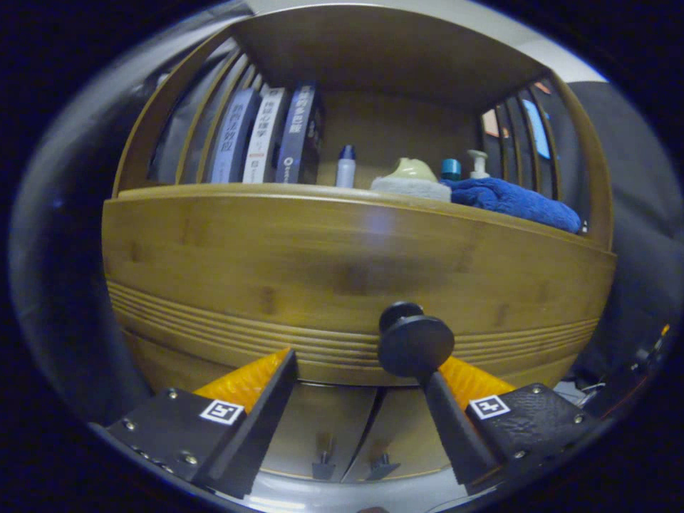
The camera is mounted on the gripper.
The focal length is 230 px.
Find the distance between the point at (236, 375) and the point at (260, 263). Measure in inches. The direct distance between the point at (236, 375) and the point at (260, 263) works out to 3.0 inches.
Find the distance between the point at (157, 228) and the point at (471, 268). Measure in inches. The direct distance between the point at (157, 228) and the point at (471, 268) works out to 8.8 inches.
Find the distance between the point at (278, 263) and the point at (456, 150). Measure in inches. The direct distance between the point at (278, 263) and the point at (456, 150) works out to 20.9 inches.
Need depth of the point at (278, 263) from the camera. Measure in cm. The distance between the lens and the point at (278, 263) is 13.5 centimeters.
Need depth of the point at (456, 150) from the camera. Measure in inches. The point at (456, 150) lies at roughly 17.8 inches from the camera.
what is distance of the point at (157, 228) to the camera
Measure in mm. The camera sees the point at (157, 228) at a depth of 133 millimeters.
